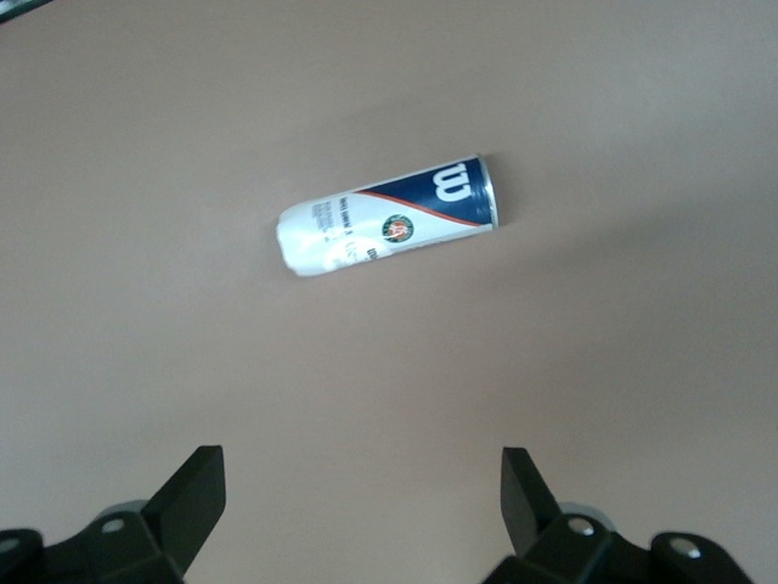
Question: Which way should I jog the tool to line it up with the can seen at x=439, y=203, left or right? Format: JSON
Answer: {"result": "right"}

